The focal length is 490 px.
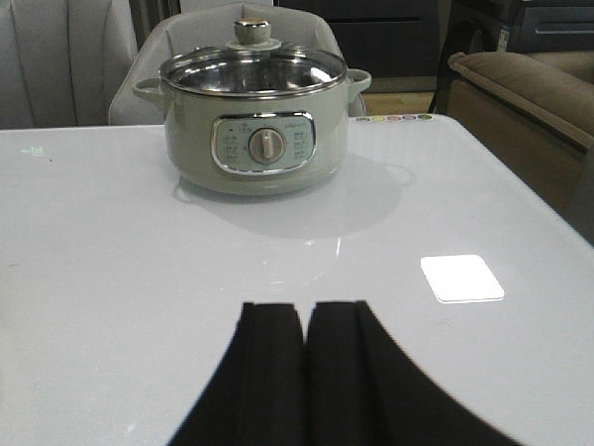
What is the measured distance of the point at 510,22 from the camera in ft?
5.402

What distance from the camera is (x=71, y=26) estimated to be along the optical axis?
1305mm

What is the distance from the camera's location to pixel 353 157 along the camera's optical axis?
728mm

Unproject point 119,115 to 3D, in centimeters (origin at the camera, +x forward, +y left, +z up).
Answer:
(86.4, 31.5, 19.1)

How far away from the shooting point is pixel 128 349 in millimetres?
406

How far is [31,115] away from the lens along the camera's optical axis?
1.400m

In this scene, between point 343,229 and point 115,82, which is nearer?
point 343,229

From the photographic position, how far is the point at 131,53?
1253 millimetres

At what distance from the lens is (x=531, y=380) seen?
38.1cm

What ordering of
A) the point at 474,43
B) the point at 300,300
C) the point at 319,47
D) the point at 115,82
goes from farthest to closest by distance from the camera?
the point at 474,43 > the point at 115,82 > the point at 319,47 > the point at 300,300

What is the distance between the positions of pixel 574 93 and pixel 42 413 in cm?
125.4

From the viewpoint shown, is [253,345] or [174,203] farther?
[174,203]

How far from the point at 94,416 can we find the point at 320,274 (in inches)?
9.00

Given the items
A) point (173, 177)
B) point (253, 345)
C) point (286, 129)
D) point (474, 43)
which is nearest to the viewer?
point (253, 345)

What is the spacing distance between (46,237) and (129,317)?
0.603ft

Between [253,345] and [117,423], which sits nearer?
[253,345]

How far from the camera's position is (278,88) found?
1.857 ft

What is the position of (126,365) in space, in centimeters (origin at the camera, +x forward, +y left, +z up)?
(39.2, 13.5, -11.2)

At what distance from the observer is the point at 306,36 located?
918 millimetres

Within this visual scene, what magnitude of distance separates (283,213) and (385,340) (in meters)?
0.491

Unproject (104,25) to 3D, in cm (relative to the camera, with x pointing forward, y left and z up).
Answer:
(126.1, 49.9, 51.2)

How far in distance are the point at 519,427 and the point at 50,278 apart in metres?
0.430

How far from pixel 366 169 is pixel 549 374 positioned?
14.76 inches
